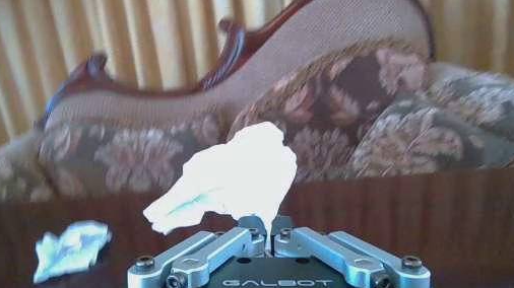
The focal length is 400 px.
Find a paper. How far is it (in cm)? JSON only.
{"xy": [69, 253], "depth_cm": 37.1}
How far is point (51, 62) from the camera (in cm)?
224.8
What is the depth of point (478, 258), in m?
0.33
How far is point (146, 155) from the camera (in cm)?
146.8
